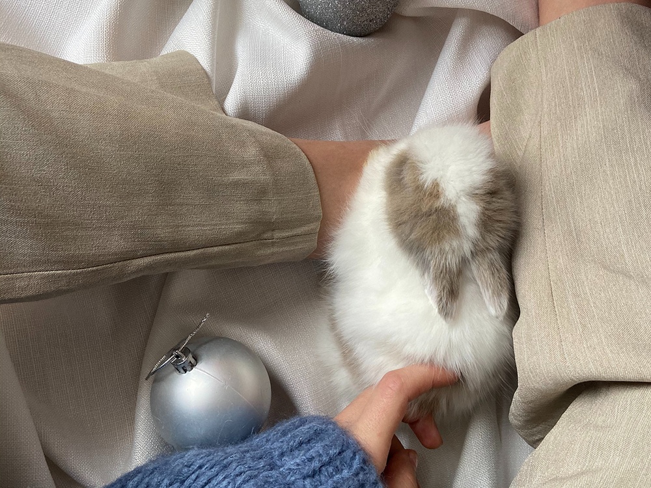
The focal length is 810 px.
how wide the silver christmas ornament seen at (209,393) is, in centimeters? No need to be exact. 7 cm
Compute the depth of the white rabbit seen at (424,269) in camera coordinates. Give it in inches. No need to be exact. 17 in
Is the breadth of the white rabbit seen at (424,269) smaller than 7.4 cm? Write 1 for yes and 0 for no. 0
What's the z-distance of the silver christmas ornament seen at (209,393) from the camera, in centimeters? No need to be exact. 45 cm
